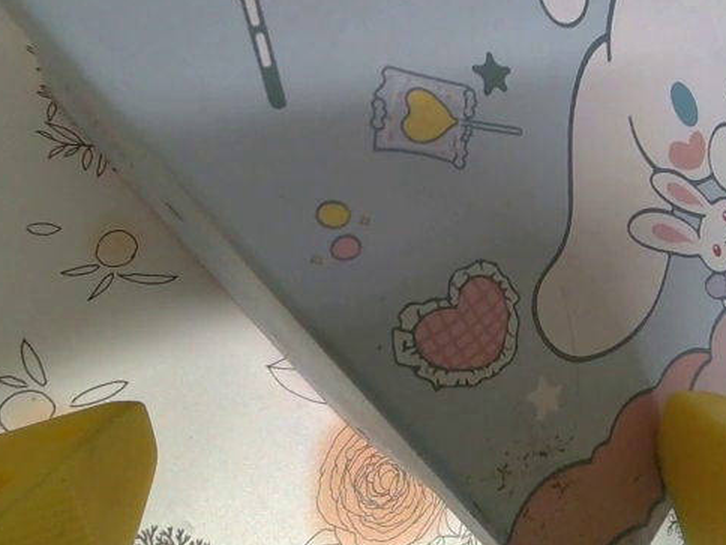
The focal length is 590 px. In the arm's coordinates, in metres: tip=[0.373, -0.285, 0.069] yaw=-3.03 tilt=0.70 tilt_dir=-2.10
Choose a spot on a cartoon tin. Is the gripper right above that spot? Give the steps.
Cartoon tin: pixel (357, 135)
Where the gripper would land: (403, 425)
Offset right in the picture ≈ -0.015 m
Offset up in the picture ≈ 0.042 m
Picture right, in the arm's axes = (cos(yaw), sin(yaw)) = (cos(-3.03), sin(-3.03)) = (-0.994, -0.111)
Picture up, in the arm's axes = (-sin(yaw), cos(yaw)) = (0.111, -0.994)
Move = offset right · picture right + offset up · picture up = -0.015 · (-0.994, -0.111) + 0.042 · (0.111, -0.994) = (0.020, -0.040) m
New position = tip + move = (0.373, -0.285) + (0.020, -0.040) = (0.393, -0.325) m
Length of the move = √(0.020² + (-0.040)²) = 0.045 m
Lined up (within 0.02 m)? 0.045 ≥ 0.02, so no
